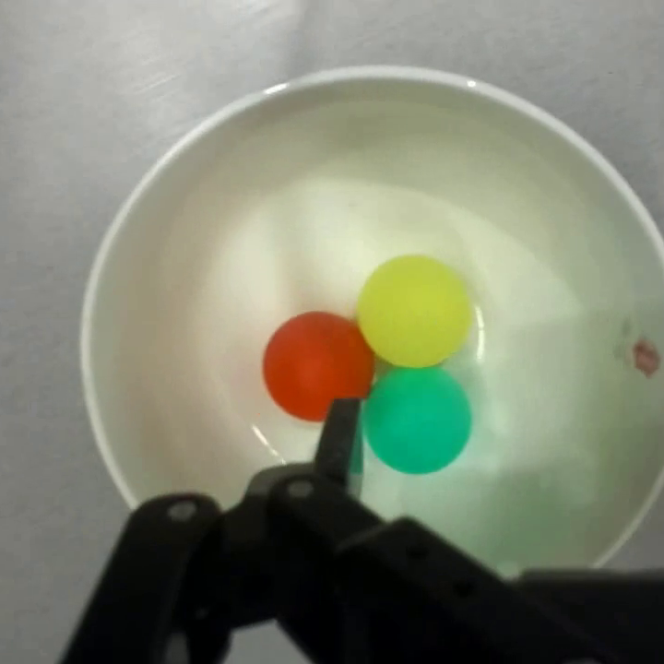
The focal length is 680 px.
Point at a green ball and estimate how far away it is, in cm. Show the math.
Position in the image: (418, 420)
Edge pixels: (416, 369), (416, 474)
Apparent size = 474 - 369 = 105 px
Actual size ≈ 3.8 cm
Depth = focal length * actual size / apparent size = 680 * 3.8 / 105 = 24.6 cm
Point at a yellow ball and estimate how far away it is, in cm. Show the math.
Position in the image: (415, 311)
Edge pixels: (356, 311), (472, 311)
Apparent size = 472 - 356 = 116 px
Actual size ≈ 4.0 cm
Depth = focal length * actual size / apparent size = 680 * 4.0 / 116 = 23.4 cm
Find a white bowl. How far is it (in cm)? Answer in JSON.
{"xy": [554, 359], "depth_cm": 25.1}
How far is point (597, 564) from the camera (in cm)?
21.4
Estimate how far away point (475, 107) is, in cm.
18.3
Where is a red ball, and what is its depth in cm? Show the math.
Position in the image: (317, 366)
Edge pixels: (268, 390), (363, 337)
Apparent size = sqrt((363 - 268)^2 + (390 - 337)^2) = 109 px
Actual size ≈ 3.8 cm
Depth = focal length * actual size / apparent size = 680 * 3.8 / 109 = 23.7 cm
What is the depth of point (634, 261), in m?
0.197
